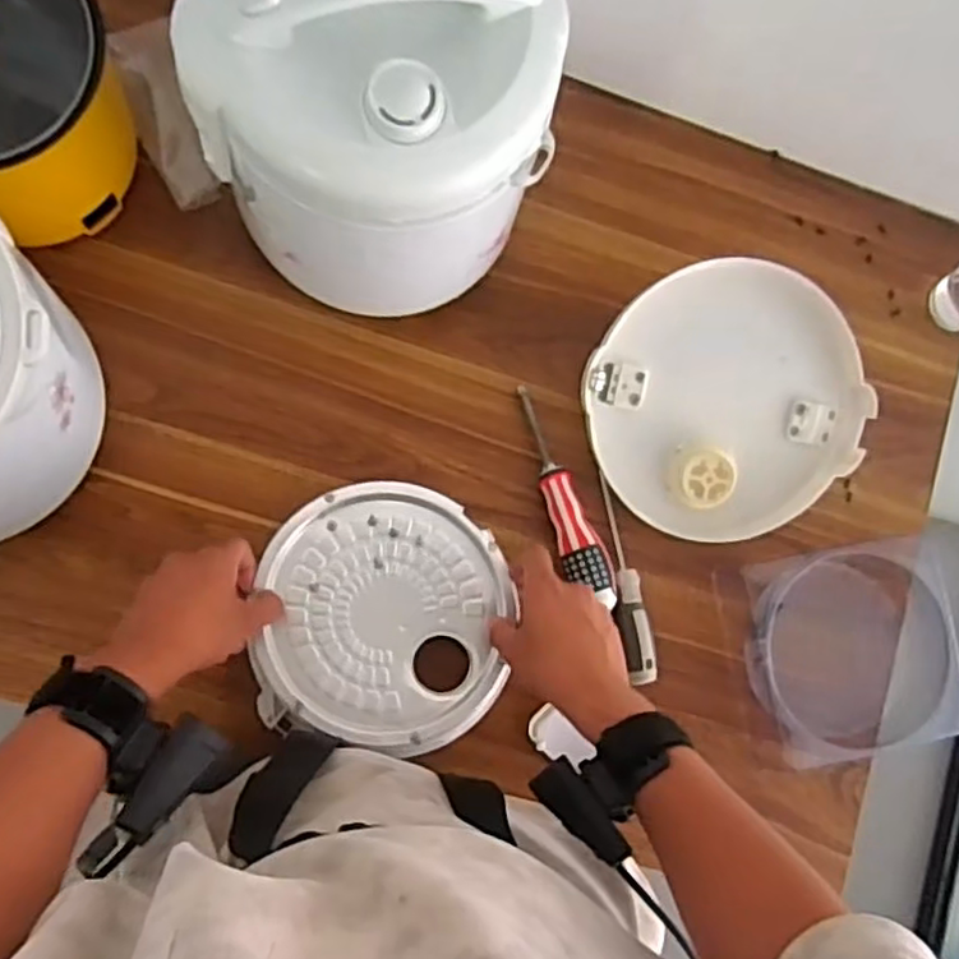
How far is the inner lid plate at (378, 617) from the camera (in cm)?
61.4
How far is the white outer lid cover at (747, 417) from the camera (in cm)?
64.1
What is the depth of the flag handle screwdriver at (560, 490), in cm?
63.9
